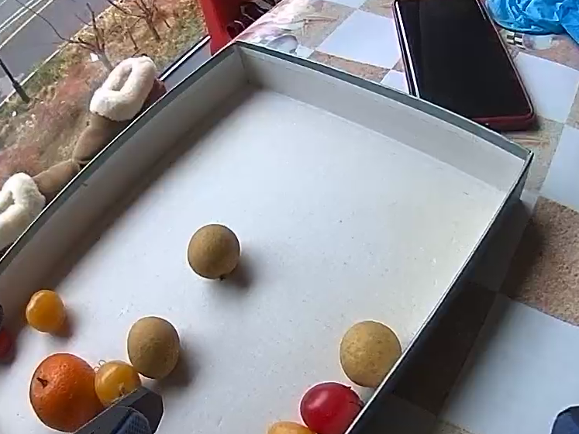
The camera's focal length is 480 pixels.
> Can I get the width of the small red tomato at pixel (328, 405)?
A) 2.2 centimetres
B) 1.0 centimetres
A
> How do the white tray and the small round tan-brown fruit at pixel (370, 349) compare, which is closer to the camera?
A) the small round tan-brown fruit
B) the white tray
A
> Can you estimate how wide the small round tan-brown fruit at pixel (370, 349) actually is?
2.3 centimetres
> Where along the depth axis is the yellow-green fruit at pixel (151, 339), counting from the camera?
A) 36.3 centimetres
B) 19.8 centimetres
B
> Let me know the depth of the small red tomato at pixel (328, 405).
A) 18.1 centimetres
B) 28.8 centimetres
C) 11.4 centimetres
A
